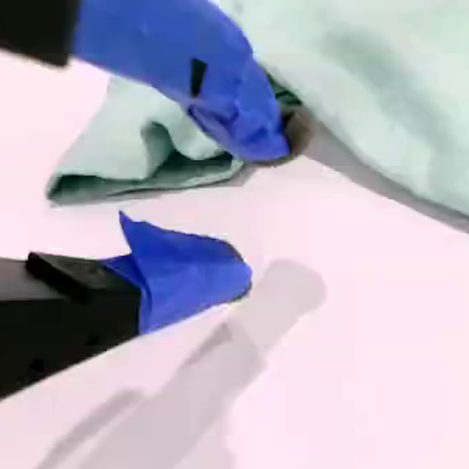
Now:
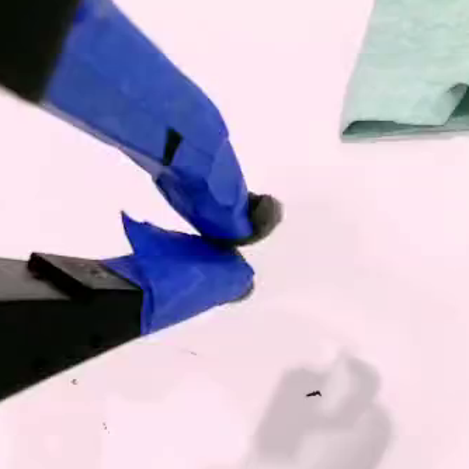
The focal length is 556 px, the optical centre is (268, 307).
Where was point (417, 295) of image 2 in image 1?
[186, 205]
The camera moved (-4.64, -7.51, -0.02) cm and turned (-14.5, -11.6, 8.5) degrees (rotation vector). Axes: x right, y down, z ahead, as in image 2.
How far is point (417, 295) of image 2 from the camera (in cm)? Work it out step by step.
Match in image 1: (186, 205)
Lens distortion: small
Corrected for the turn = (186, 205) rotated by (14.5, 11.6, -8.5) degrees = (271, 58)
Parallax in y = 58 - 295 = -237 px
Pixels from centre = 58 - 307 = -249 px
Depth = (focal length × move down - pixels from centre × move ahead) / parallax = (556 × (-7.51) - (-249) × (-0.02)) / (-237) = (-4175.56 - 4.98) / (-237) = -4180.54 / (-237) = 17.6 cm
